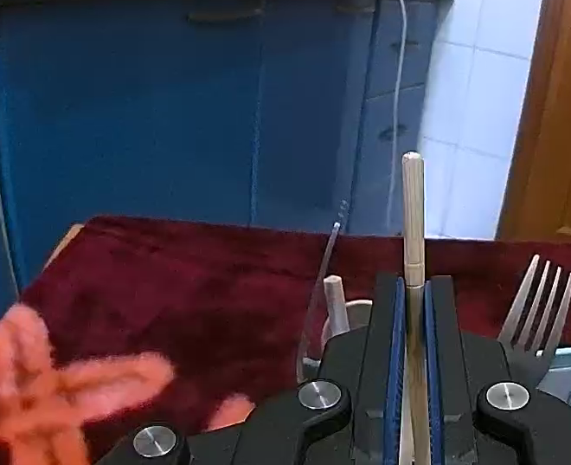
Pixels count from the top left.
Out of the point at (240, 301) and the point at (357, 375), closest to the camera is the point at (357, 375).
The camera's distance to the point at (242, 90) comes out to eighty-four centimetres.
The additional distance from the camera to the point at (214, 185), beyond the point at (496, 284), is forty-seven centimetres.
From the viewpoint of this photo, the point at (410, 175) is twelve centimetres away.
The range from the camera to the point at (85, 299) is thirty-five centimetres.
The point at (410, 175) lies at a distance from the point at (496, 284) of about thirty-one centimetres.
